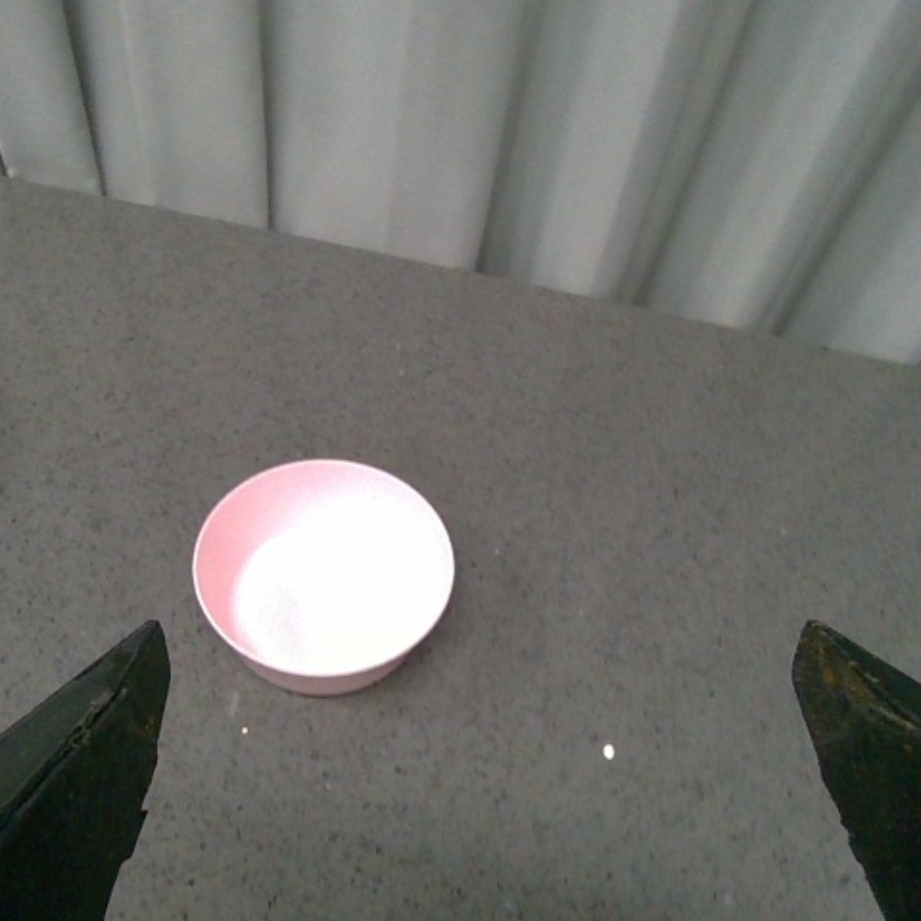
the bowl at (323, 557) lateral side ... Left
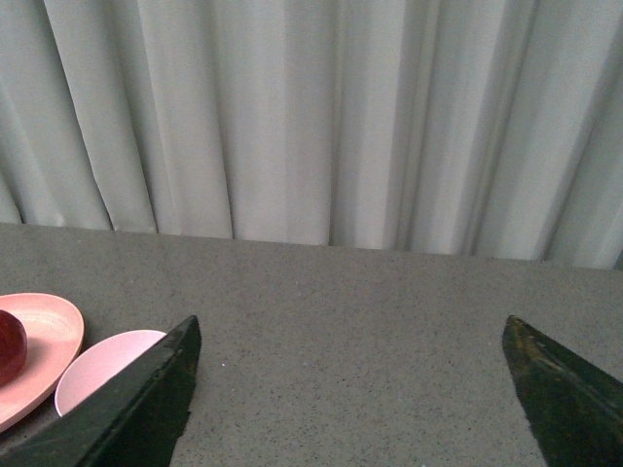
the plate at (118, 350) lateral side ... Left
